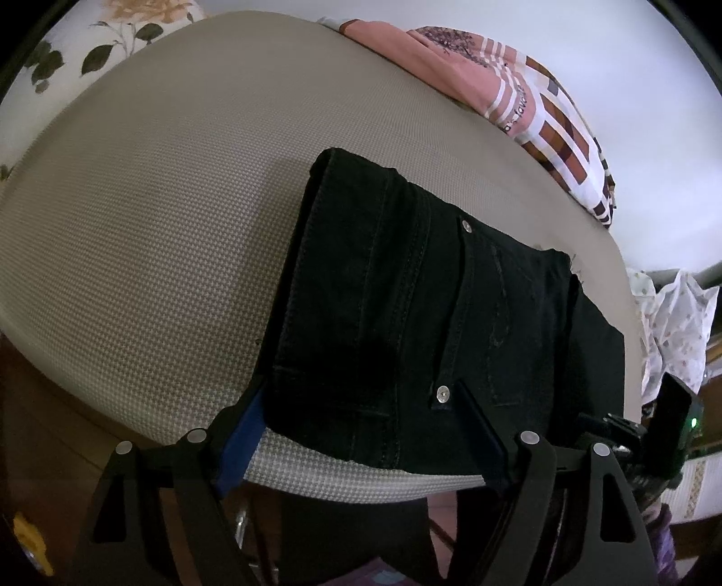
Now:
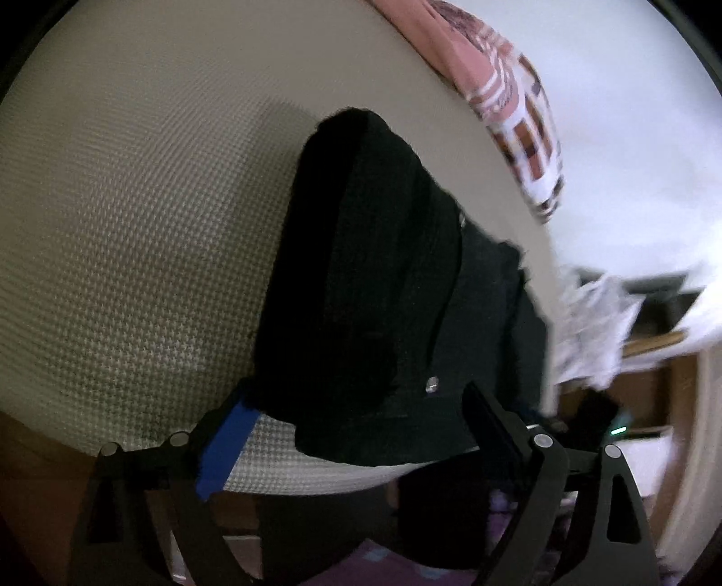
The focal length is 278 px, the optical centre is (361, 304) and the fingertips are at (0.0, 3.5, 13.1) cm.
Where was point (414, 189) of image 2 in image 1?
[398, 208]
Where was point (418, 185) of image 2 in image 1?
[403, 203]
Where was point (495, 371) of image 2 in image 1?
[552, 387]
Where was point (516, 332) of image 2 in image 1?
[573, 346]
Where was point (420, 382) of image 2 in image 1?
[424, 391]
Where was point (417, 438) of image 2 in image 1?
[430, 447]
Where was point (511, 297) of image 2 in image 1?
[562, 307]
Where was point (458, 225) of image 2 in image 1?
[460, 235]
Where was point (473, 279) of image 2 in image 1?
[488, 289]
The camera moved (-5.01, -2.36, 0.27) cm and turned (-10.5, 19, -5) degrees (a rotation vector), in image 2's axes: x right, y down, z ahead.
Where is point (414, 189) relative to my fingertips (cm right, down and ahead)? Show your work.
Match in image 1: (398, 208)
Lens distortion: small
Corrected for the turn = (398, 208) rotated by (10.5, -19, 5) degrees = (315, 145)
Disparity in x = 315 - 414 = -99 px
Pixels from centre = 315 - 361 = -46 px
Depth = (focal length × move right - pixels from centre × move ahead) / disparity = (278 × (-5.01) - (-46) × 0.27) / (-99) = (-1392.78 - (-12.42)) / (-99) = -1380.36 / (-99) = 13.9 cm
Right of the camera ≈ 2.9 cm
Down from the camera ≈ -6.2 cm
From the fingertips = (right, down, depth) - fingertips = (2.9, -6.2, 13.9) - (0.0, 3.5, 13.1) = (2.9, -9.7, 0.8) cm
Between the fingers? no
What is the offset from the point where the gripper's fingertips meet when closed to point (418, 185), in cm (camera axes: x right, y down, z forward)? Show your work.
Match in image 1: (403, 203)
Lens distortion: small
Corrected for the turn = (403, 203) rotated by (10.5, -19, 5) degrees = (321, 141)
Disparity in x = 321 - 418 = -97 px
Pixels from centre = 321 - 361 = -40 px
Depth = (focal length × move right - pixels from centre × move ahead) / disparity = (278 × (-5.01) - (-40) × 0.27) / (-97) = (-1392.78 - (-10.8)) / (-97) = -1381.98 / (-97) = 14.2 cm
Right of the camera ≈ 3.2 cm
Down from the camera ≈ -6.6 cm
From the fingertips = (right, down, depth) - fingertips = (3.2, -6.6, 14.2) - (0.0, 3.5, 13.1) = (3.2, -10.1, 1.1) cm
Between the fingers? no
